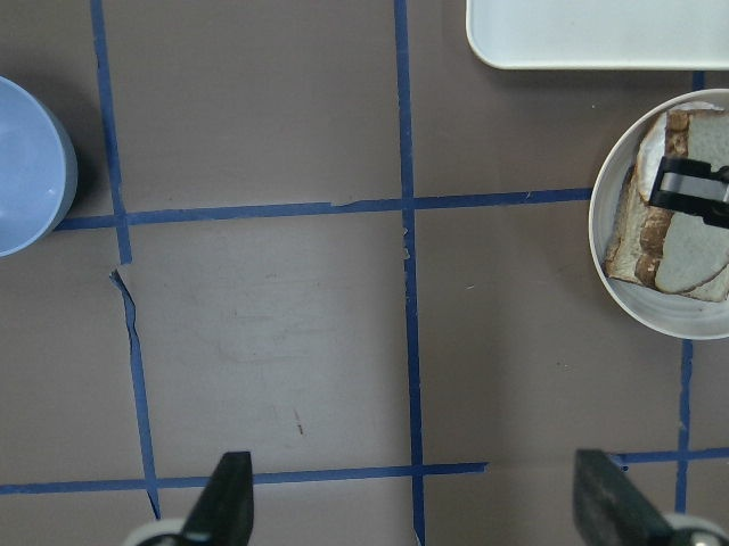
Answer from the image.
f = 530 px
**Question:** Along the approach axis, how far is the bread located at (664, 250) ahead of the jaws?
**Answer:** about 0.248 meters

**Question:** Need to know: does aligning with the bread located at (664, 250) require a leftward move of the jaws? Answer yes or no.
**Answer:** no

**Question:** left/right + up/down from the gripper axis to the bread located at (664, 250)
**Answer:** 0.211 meters to the right and 0.048 meters up

